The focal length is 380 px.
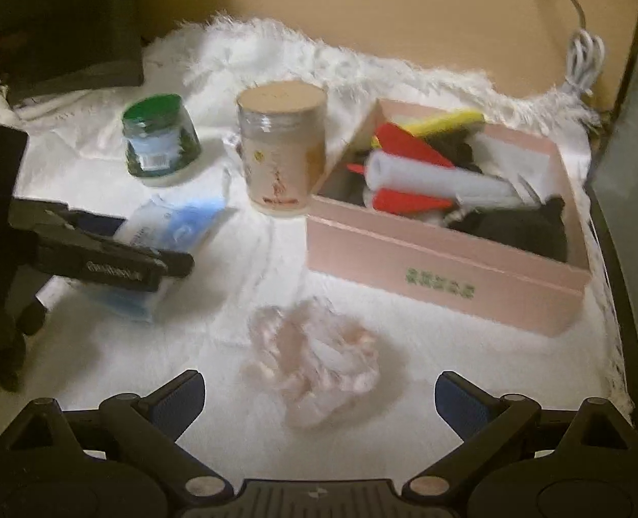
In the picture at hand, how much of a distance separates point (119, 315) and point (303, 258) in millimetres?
144

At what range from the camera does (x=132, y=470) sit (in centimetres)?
5.5

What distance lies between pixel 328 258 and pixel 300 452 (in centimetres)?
12.7

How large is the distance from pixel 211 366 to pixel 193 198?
158 mm

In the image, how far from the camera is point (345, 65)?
0.40 meters

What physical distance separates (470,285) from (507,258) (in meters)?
0.03

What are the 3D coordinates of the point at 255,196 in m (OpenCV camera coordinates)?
(-0.052, -0.052, 0.308)

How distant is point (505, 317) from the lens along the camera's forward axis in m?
0.23

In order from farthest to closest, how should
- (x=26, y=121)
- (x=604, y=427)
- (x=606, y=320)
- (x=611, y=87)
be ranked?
(x=26, y=121), (x=611, y=87), (x=606, y=320), (x=604, y=427)

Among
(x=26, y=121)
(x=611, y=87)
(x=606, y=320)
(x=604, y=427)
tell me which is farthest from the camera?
(x=26, y=121)

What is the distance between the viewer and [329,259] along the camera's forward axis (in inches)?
10.05

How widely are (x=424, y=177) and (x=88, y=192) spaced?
311 mm

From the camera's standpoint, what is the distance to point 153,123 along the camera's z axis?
316 mm

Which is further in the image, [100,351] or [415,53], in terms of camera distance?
[415,53]

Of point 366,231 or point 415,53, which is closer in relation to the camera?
point 366,231

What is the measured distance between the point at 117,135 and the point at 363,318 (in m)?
0.40

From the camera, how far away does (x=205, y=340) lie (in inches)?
9.42

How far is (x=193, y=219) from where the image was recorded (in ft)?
0.97

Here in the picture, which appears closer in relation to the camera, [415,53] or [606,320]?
[606,320]

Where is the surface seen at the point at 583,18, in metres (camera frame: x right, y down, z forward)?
(0.295, -0.281, 0.284)

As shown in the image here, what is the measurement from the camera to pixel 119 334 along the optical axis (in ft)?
0.79

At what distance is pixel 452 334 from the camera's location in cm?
23.3

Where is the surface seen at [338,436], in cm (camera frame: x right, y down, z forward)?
(1.1, 9.7, 19.3)
